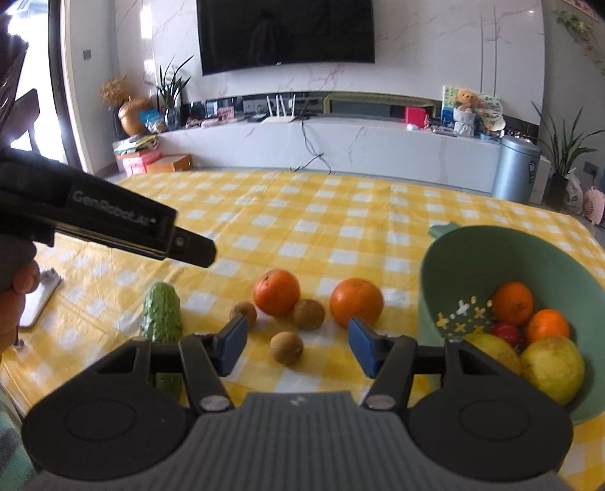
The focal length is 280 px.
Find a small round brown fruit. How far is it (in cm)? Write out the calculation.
Pixel: (286, 346)
Edge pixels: (271, 356), (301, 339)
Apparent span = sqrt((301 - 271)^2 + (356 - 339)^2) = 34 px
Physical span: about 2.7 cm
Depth = focal length * physical span / apparent span = 280 * 2.7 / 34 = 22.2 cm
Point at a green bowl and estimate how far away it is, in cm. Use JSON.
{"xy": [467, 263], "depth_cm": 23.0}
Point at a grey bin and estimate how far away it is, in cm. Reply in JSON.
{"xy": [520, 156], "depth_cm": 106.5}
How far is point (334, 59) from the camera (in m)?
1.443
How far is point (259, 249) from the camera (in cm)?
35.2
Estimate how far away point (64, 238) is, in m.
0.423
